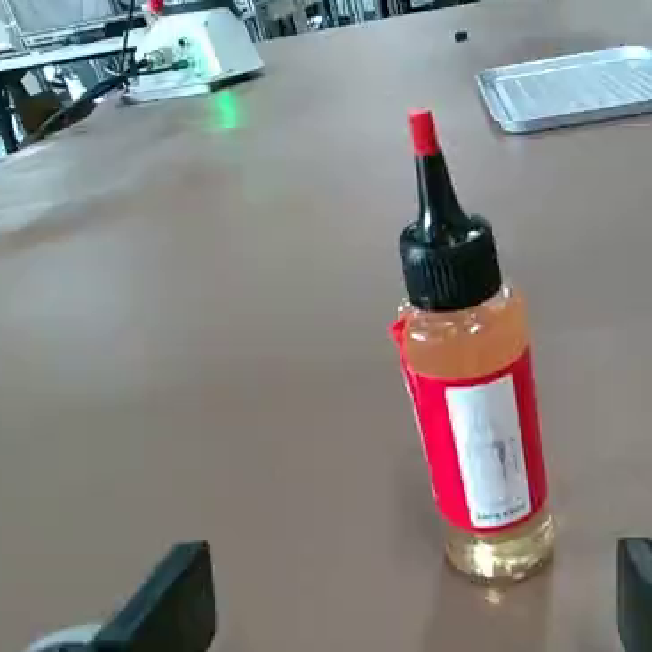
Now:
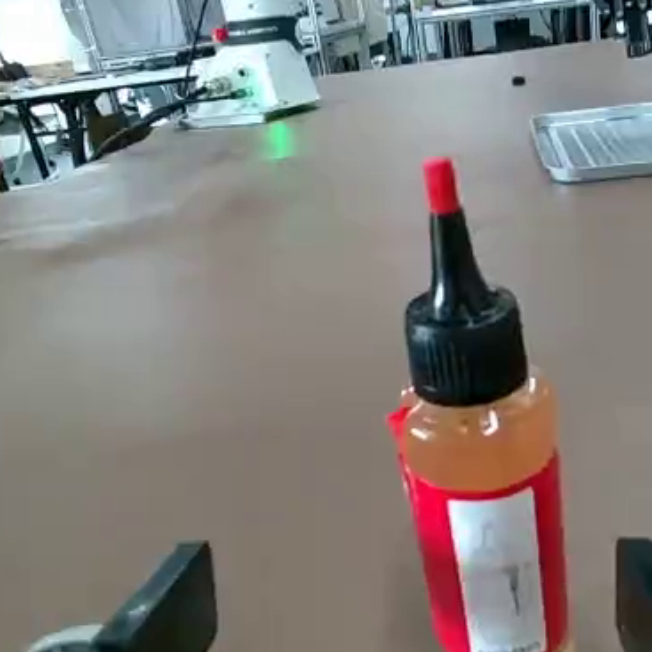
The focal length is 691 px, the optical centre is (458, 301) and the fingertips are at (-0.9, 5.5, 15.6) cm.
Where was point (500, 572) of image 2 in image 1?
[490, 446]
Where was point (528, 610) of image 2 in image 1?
[514, 478]
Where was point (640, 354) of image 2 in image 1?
[593, 281]
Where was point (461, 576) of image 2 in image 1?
[458, 452]
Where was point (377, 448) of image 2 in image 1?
[362, 383]
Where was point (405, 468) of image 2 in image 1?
[407, 367]
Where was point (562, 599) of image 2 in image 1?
[541, 468]
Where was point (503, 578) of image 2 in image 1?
[493, 451]
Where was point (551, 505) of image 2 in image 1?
[527, 388]
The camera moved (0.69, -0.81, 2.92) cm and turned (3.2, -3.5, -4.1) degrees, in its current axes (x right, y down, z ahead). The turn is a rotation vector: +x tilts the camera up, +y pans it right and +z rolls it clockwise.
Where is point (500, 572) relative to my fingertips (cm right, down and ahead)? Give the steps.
Match in image 1: (490, 446)
Lens distortion: small
Without the rotation = (490, 446) rotated by (-3.2, 3.5, 4.1) degrees = (521, 491)
Shift in y = 491 − 572 = -81 px
Pixels from centre = 491 − 301 = 190 px
Depth = (focal length × move down − pixels from centre × move ahead) ÷ shift = (691 × (-0.81) − 190 × 2.92) ÷ (-81) = (-559.71 − 554.8) ÷ (-81) = -1114.51 ÷ (-81) = 13.8 cm
Right of the camera = (x − centre x) × depth ÷ focal length = (500 − 458) × 13.8 ÷ 691 = 0.8 cm
Down from the camera = (y − centre y) × depth ÷ focal length = (572 − 301) × 13.8 ÷ 691 = 5.4 cm
Offset = (right, down, depth) − fingertips = (0.8, 5.4, 13.8) − (-0.9, 5.5, 15.6) = (1.7, -0.1, -1.8) cm
Would the fingertips close on that exact spot? yes
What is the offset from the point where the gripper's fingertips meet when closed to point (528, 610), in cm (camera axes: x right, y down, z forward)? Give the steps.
Match in image 1: (514, 478)
Lens distortion: small
Without the rotation = (514, 478) rotated by (-3.2, 3.5, 4.1) degrees = (543, 526)
Shift in y = 526 − 610 = -84 px
Pixels from centre = 526 − 301 = 225 px
Depth = (focal length × move down − pixels from centre × move ahead) ÷ shift = (691 × (-0.81) − 225 × 2.92) ÷ (-84) = (-559.71 − 657) ÷ (-84) = -1216.71 ÷ (-84) = 14.5 cm
Right of the camera = (x − centre x) × depth ÷ focal length = (528 − 458) × 14.5 ÷ 691 = 1.5 cm
Down from the camera = (y − centre y) × depth ÷ focal length = (610 − 301) × 14.5 ÷ 691 = 6.5 cm
Offset = (right, down, depth) − fingertips = (1.5, 6.5, 14.5) − (-0.9, 5.5, 15.6) = (2.4, 1.0, -1.1) cm
Would the fingertips close on that exact spot? maybe
